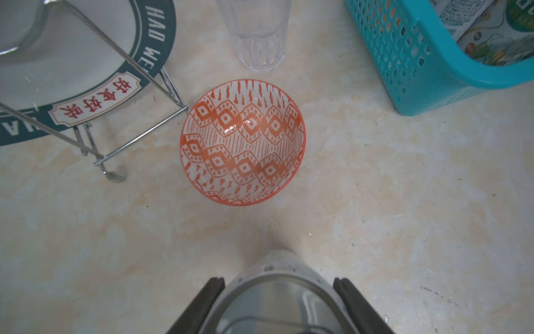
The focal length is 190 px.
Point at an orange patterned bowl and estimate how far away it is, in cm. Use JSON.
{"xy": [243, 132], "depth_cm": 21.3}
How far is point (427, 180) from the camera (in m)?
0.203
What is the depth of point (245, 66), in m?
0.247
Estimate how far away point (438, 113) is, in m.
0.218
